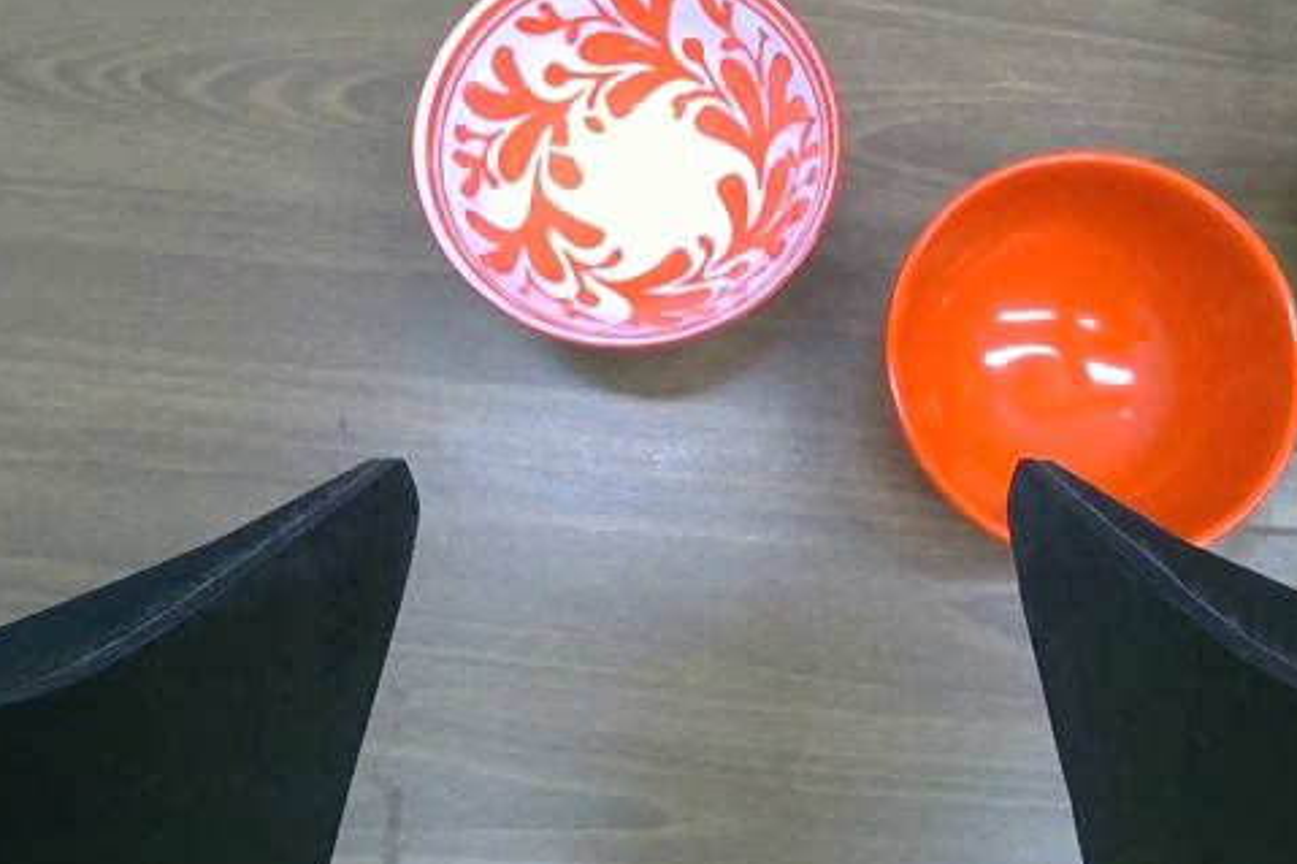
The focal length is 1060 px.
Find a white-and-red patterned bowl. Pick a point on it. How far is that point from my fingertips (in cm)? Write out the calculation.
Where the fingertips would meet: at (708, 488), depth: about 14.9 cm
White-and-red patterned bowl: at (626, 142), depth: about 32.7 cm
Forward = object depth - fingertip depth = 32.7 - 14.9 = 17.8 cm
Right of the fingertips: about -3.3 cm
Down from the fingertips: about -8.4 cm
Distance = sqrt(forward^2 + right^2 + down^2) = sqrt(17.8^2 + (-3.3)^2 + (-8.4)^2) = 20.0 cm
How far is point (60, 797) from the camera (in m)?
0.075
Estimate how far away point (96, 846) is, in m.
0.079
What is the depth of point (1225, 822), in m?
0.083
